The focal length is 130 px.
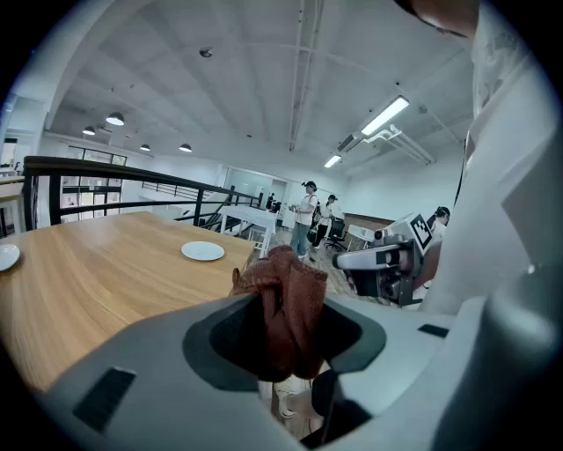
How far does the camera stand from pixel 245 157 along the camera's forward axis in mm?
4895

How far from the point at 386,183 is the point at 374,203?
0.70 metres

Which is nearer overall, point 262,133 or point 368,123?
point 368,123

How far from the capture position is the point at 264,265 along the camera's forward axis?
0.335 feet

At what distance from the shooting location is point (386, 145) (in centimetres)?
258.2

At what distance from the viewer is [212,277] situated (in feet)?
1.04

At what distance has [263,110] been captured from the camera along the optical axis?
2947mm

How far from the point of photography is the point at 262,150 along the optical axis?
488.5 centimetres

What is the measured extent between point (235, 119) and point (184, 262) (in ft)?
16.11

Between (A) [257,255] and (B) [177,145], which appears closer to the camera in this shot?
(A) [257,255]

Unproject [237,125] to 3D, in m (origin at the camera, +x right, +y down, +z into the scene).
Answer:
(-1.536, -3.472, 3.842)

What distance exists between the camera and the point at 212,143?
462.5 cm

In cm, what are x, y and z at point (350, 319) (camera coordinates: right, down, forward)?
(3.9, 5.4, 6.2)

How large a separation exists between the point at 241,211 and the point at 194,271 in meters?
1.70

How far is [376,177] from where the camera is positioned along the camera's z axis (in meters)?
3.55

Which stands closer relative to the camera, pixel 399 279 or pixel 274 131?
pixel 399 279

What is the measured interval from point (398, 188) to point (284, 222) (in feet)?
13.09
